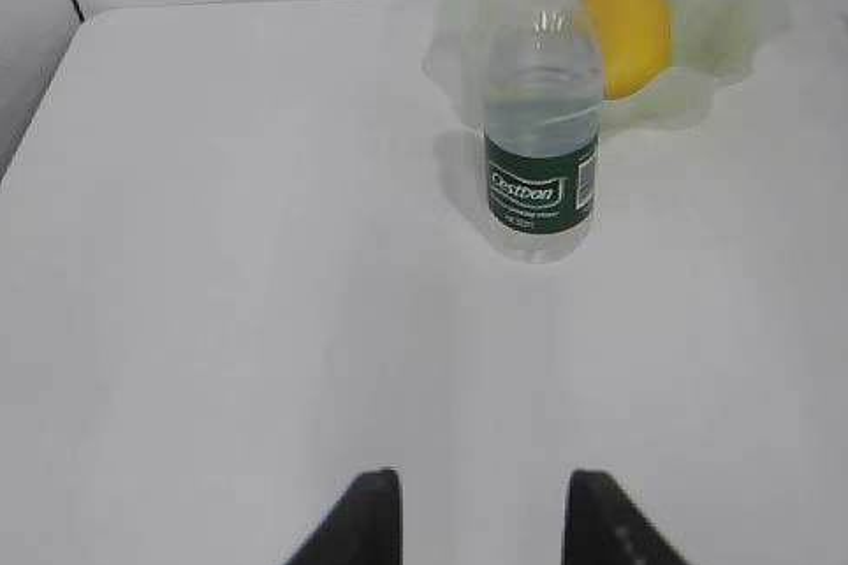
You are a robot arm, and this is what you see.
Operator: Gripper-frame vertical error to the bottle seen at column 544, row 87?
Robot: 22 millimetres up
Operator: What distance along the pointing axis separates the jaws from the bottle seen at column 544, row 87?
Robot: ~306 millimetres
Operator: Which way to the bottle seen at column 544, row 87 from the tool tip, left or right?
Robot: Right
